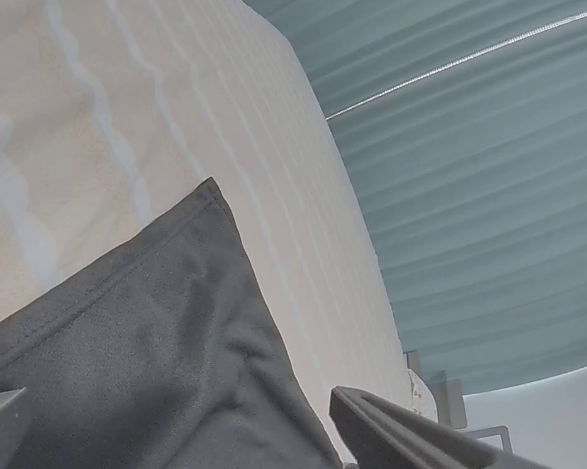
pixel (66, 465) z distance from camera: 0.086 meters
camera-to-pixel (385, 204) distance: 1.587 meters
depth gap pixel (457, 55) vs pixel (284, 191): 0.875 meters
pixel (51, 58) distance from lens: 0.135 meters
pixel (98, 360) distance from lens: 0.119 meters
